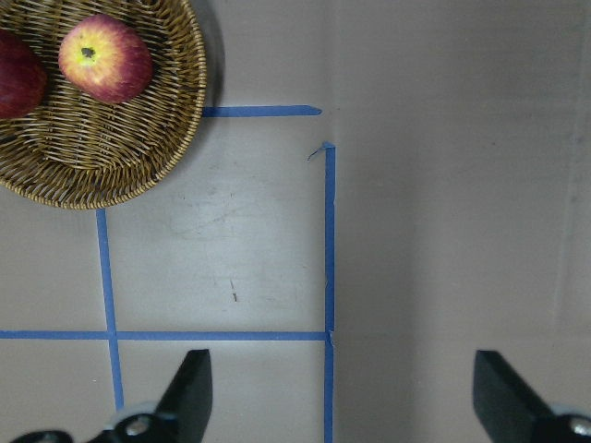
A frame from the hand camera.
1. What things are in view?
A wicker basket, two red fruits, blue tape and two dark gripper fingers.
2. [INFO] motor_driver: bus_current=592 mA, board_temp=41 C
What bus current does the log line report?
592 mA
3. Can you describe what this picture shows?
A view from above of a pale surface marked with lines of blue tape, with a wicker basket of red fruit in the upper left corner and two dark gripper fingers at the bottom edge.
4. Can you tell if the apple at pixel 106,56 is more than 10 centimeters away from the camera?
yes
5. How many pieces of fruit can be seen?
Two pieces of fruit can be seen.
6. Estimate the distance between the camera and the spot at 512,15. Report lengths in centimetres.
It's roughly 39.6 centimeters from the lens.
